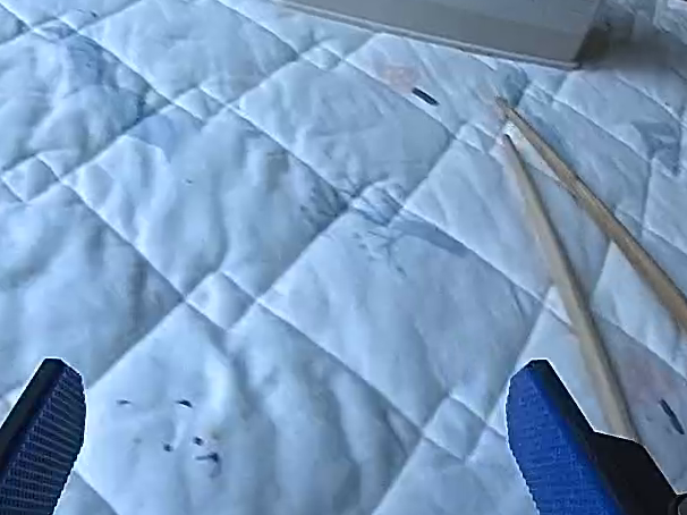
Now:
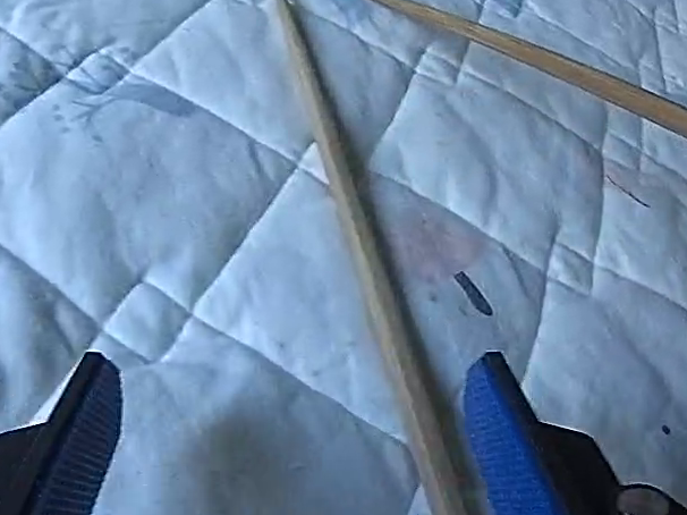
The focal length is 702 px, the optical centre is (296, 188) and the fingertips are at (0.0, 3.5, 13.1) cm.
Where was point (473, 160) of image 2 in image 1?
[662, 307]
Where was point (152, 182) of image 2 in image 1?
[448, 313]
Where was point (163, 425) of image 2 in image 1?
[482, 511]
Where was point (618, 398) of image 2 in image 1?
out of view
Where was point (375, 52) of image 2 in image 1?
[584, 206]
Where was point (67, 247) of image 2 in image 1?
[394, 365]
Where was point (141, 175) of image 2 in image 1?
[439, 306]
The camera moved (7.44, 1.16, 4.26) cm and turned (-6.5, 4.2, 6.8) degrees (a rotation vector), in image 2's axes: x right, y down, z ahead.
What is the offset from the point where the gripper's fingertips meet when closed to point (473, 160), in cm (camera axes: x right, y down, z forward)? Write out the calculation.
In image 1: (662, 307)
Lens distortion: too large to triangulate
Depth ≈ 22.4 cm
Right of the camera ≈ 5.8 cm
Down from the camera ≈ -0.9 cm
From the fingertips = (right, down, depth) - fingertips = (5.8, -0.9, 22.4) - (0.0, 3.5, 13.1) = (5.8, -4.4, 9.3) cm
Would closing now pinch that exact spot? no
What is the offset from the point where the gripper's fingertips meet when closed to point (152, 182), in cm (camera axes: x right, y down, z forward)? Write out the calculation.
In image 1: (448, 313)
Lens distortion: small
Without the rotation = (448, 313) rotated by (6.5, -4.2, -6.8) degrees = (402, 216)
Parallax in x = 402 - 152 = 250 px
Pixels from centre = 402 - 296 = 106 px
Depth = (focal length * move right - pixels from centre * move ahead) / parallax = (702 * 7.44 - 106 * 4.26) / 250 = (5222.88 - 451.56) / 250 = 4771.32 / 250 = 19.1 cm
Right of the camera = (x - centre x) * depth / focal length = (152 - 296) * 19.1 / 702 = -3.9 cm
Down from the camera = (y - centre y) * depth / focal length = (182 - 188) * 19.1 / 702 = -0.2 cm
From the fingertips = (right, down, depth) - fingertips = (-3.9, -0.2, 19.1) - (0.0, 3.5, 13.1) = (-3.9, -3.7, 6.0) cm
Would closing now pinch that exact spot? no
